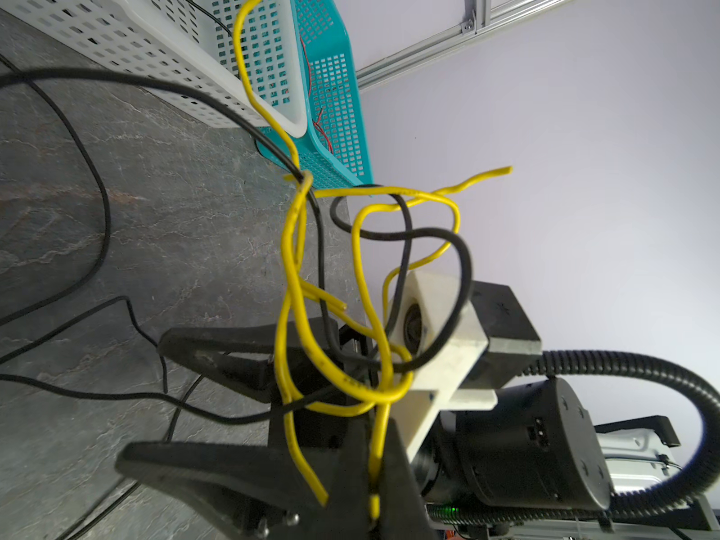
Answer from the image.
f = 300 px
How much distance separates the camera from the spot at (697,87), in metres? about 0.574 metres
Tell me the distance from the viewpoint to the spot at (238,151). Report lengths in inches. about 15.7 inches
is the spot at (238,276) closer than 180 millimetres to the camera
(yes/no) no
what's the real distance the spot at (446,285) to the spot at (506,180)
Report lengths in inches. about 27.0 inches
